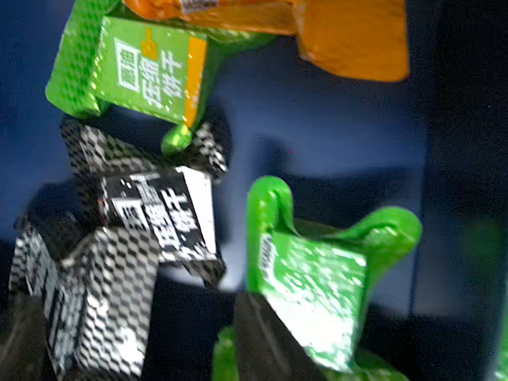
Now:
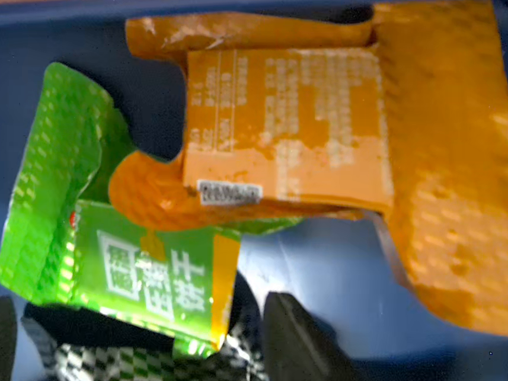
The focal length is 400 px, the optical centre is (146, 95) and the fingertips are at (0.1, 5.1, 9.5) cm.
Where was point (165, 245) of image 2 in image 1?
[157, 46]
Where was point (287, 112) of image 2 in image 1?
out of view
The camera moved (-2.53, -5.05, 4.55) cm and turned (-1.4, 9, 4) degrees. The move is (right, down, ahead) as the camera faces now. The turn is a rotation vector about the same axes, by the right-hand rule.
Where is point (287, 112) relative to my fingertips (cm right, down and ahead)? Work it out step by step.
In image 1: out of view, so can't triangulate
Estimated depth ≈ 8.4 cm
Right of the camera = (x - centre x) · depth / focal length = (287 - 146) · 8.4 / 400 = 3.0 cm
Down from the camera = (y - centre y) · depth / focal length = (112 - 95) · 8.4 / 400 = 0.4 cm
Offset = (right, down, depth) - fingertips = (3.0, 0.4, 8.4) - (0.1, 5.1, 9.5) = (2.9, -4.7, -1.1) cm
Between the fingers? no
